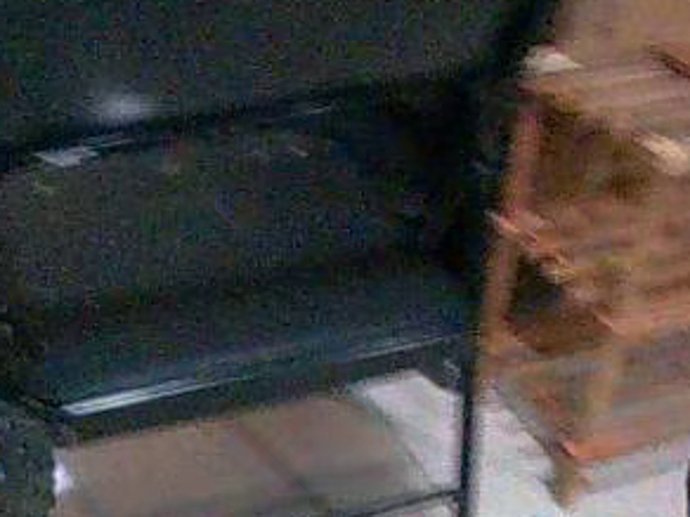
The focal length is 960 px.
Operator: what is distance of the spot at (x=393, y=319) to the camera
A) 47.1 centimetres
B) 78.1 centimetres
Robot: B)
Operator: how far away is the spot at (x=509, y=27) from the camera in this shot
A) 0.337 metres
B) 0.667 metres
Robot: B)
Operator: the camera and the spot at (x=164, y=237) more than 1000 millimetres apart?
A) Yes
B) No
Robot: B)
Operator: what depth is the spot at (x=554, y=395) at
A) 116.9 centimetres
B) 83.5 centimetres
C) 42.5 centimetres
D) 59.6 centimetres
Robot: A)
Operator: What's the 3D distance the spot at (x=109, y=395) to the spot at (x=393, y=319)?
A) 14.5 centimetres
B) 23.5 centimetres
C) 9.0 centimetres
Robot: B)
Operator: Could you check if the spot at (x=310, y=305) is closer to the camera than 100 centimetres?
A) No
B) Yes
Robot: B)
